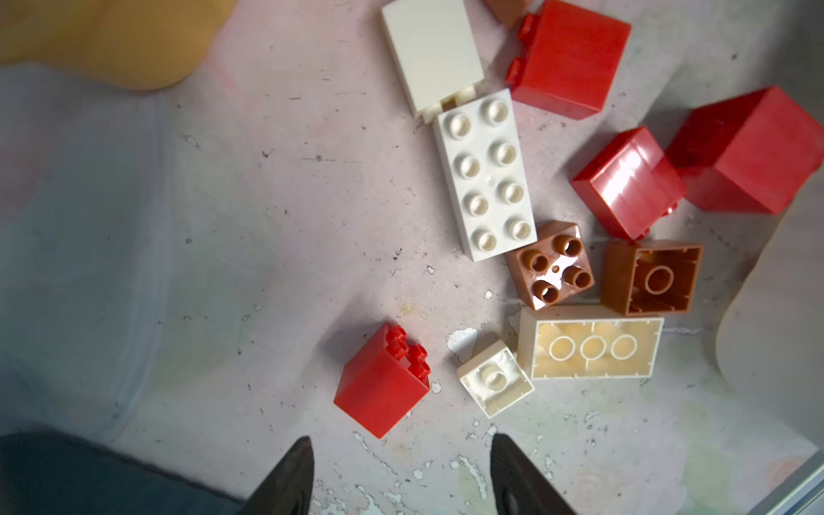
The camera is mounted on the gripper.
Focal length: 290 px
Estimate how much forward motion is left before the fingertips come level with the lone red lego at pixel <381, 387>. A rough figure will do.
42 mm
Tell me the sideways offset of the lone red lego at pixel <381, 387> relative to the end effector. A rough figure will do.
11 mm left
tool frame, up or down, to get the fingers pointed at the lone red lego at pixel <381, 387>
down
